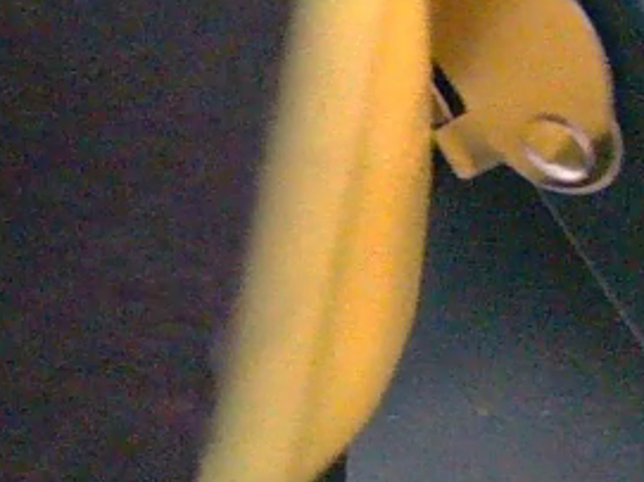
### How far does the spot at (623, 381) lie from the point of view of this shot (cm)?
Its depth is about 9.4 cm.

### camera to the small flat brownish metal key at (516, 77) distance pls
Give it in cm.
Approximately 7.6 cm.

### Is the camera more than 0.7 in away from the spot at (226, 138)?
yes

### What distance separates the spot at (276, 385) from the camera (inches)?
Around 1.7 in.

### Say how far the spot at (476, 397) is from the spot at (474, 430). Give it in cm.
0.6 cm

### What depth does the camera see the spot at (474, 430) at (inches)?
The depth is 4.3 in.

